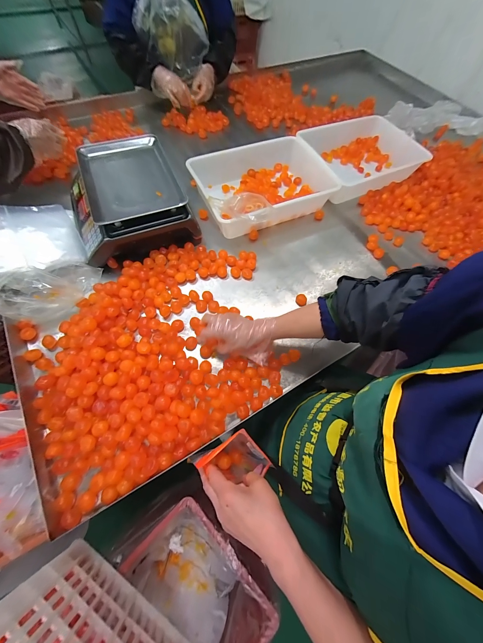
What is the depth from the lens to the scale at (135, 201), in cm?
66.2
